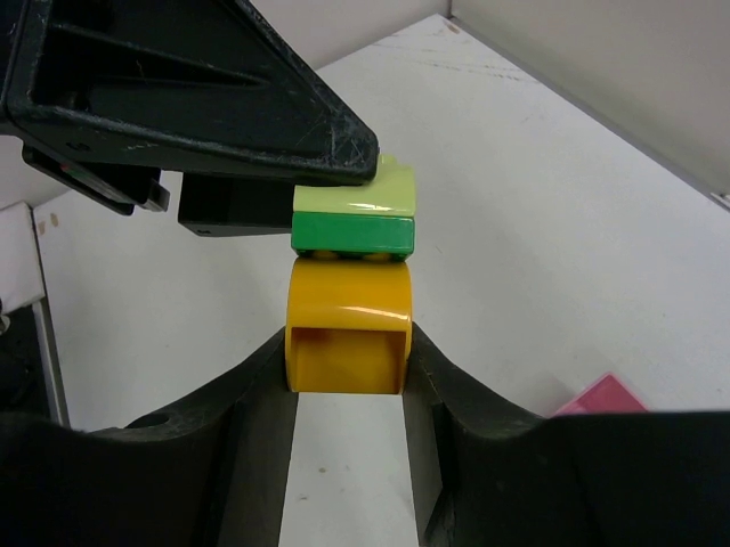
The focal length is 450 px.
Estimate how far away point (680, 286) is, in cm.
43.6
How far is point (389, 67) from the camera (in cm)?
68.4
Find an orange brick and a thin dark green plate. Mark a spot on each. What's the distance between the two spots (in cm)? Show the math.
Orange brick: pixel (348, 307), depth: about 11.8 cm
Thin dark green plate: pixel (350, 235), depth: about 11.8 cm
Gap across the image: about 1.9 cm
Depth gap = 11.8 - 11.8 = 0.0 cm
Straight-line distance = sqrt(gap across the image^2 + depth gap^2) = sqrt(1.9^2 + 0.0^2) = 1.9 cm
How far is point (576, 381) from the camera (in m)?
0.40
